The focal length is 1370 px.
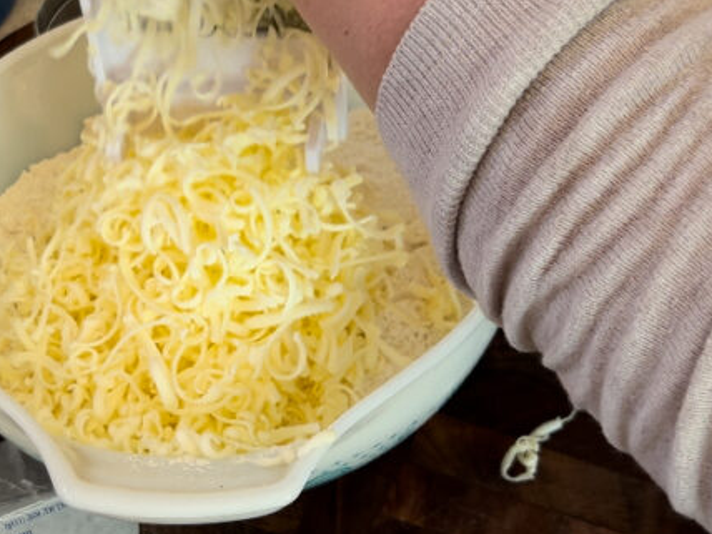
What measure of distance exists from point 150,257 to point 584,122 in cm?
44

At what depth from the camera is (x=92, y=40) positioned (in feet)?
2.62

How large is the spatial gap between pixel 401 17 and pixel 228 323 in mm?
375

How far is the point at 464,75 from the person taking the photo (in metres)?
0.45

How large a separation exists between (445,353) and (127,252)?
0.69 feet

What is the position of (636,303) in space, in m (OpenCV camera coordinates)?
(0.09, 0.01, 0.44)

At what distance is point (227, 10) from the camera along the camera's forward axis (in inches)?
30.2

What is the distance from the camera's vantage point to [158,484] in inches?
27.4

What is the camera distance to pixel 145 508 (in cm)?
67

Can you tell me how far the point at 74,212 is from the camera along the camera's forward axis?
87cm

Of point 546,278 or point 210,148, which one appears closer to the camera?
point 546,278

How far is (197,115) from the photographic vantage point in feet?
2.78

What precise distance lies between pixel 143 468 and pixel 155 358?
95 millimetres

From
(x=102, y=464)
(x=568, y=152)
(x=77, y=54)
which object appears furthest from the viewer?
(x=77, y=54)

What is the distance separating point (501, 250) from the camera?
464mm

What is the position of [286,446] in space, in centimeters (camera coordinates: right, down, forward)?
(-4, 10, 74)

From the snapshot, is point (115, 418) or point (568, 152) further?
point (115, 418)

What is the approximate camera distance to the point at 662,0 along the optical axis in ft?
1.46

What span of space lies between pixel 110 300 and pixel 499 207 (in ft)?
1.37

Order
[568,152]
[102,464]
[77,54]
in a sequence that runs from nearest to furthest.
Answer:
[568,152] → [102,464] → [77,54]

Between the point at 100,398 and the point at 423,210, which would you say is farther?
the point at 100,398

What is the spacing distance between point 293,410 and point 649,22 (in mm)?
429

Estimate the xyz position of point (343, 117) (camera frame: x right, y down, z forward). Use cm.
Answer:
(-1, -9, 85)
